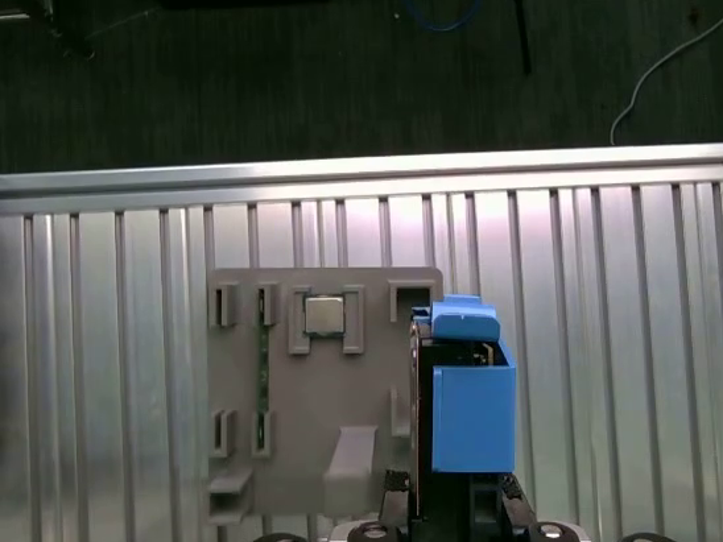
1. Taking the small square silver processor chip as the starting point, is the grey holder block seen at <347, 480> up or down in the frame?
down
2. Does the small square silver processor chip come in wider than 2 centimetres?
yes
